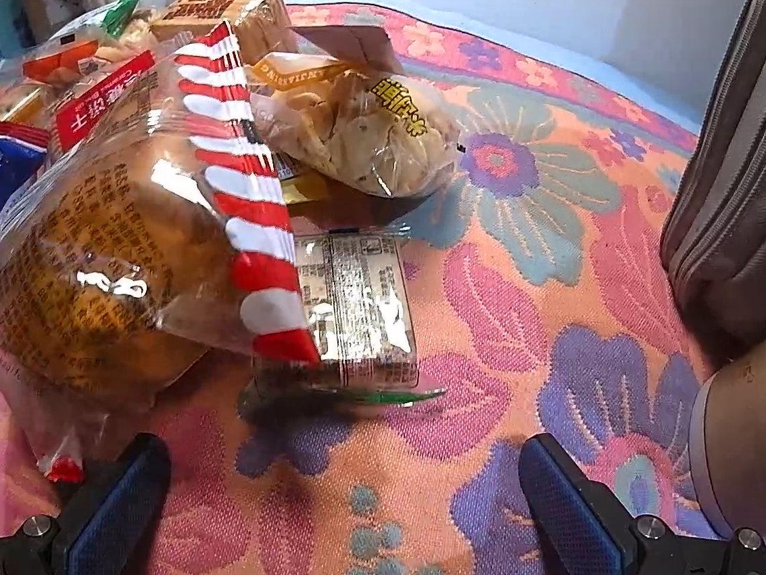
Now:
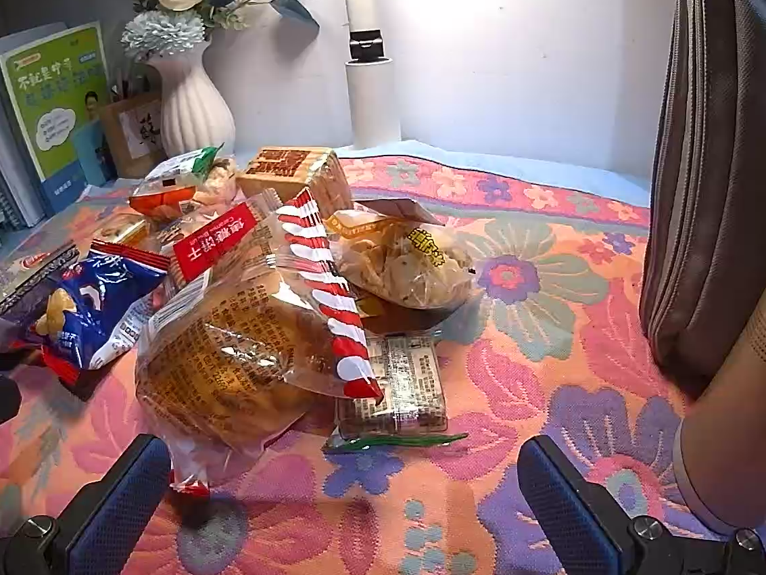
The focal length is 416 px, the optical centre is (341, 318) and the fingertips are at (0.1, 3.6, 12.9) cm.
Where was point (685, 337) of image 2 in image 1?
[721, 287]
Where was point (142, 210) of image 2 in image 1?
[38, 77]
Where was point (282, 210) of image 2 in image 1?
[185, 49]
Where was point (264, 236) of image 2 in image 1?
[147, 86]
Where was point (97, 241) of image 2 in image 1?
out of view
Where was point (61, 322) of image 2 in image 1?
out of view
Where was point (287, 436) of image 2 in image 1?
[186, 383]
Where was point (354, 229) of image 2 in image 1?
[292, 77]
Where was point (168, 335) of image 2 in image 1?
[5, 251]
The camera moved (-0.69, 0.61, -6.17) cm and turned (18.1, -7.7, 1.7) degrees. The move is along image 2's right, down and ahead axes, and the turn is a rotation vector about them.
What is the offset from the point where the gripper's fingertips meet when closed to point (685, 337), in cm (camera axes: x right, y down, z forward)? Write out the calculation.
Match in image 1: (721, 287)
Lens distortion: too large to triangulate
Depth ≈ 14.5 cm
Right of the camera ≈ 16.1 cm
Down from the camera ≈ 0.9 cm
From the fingertips = (right, down, depth) - fingertips = (16.1, 0.9, 14.5) - (0.1, 3.6, 12.9) = (16.0, -2.7, 1.6) cm
Between the fingers? no
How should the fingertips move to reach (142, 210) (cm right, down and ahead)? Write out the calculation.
Match in image 1: (38, 77)
Lens distortion: too large to triangulate
Depth ≈ 29.9 cm
Right of the camera ≈ -16.0 cm
Down from the camera ≈ -8.6 cm
From the fingertips = (right, down, depth) - fingertips = (-16.0, -8.6, 29.9) - (0.1, 3.6, 12.9) = (-16.1, -12.2, 17.0) cm
Between the fingers? no
